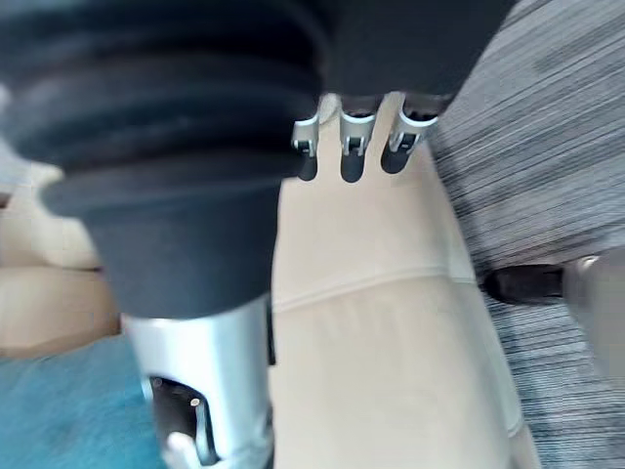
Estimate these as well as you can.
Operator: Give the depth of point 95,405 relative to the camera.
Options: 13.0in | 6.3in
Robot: 13.0in
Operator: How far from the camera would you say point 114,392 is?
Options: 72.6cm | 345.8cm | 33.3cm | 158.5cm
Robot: 33.3cm
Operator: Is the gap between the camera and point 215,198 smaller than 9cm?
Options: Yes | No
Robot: Yes
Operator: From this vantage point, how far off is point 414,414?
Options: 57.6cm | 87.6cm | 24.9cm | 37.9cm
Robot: 24.9cm
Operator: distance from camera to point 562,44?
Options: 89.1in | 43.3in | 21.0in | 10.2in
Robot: 21.0in
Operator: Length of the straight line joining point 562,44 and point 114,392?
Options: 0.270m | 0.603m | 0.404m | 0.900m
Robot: 0.900m
